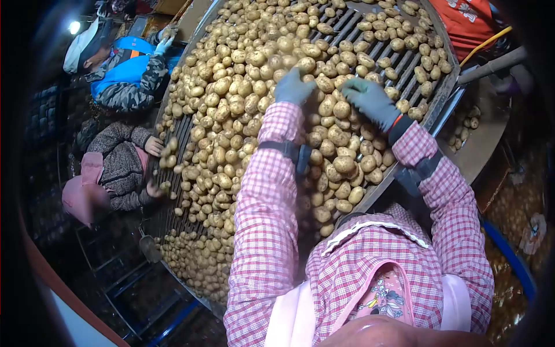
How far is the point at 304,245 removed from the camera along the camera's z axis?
589 mm

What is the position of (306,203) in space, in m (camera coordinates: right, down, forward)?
(0.058, 0.060, 0.534)

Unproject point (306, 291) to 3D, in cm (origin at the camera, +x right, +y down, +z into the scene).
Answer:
(2.9, 15.8, 22.7)

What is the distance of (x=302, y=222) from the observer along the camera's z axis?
0.56 metres

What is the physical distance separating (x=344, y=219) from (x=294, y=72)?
0.44 meters

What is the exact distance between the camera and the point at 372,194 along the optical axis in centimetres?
48.9

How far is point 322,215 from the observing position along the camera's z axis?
1.694ft

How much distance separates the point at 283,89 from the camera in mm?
387

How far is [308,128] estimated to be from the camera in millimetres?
499

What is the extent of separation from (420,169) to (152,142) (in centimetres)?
111.9

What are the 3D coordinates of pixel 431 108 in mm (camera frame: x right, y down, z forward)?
(438, -229, 366)

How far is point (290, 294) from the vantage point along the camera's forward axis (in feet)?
0.69

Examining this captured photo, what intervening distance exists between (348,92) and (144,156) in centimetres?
113.1

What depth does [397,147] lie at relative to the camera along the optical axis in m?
0.29

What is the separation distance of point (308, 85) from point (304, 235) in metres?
0.46

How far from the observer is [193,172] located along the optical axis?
678 millimetres
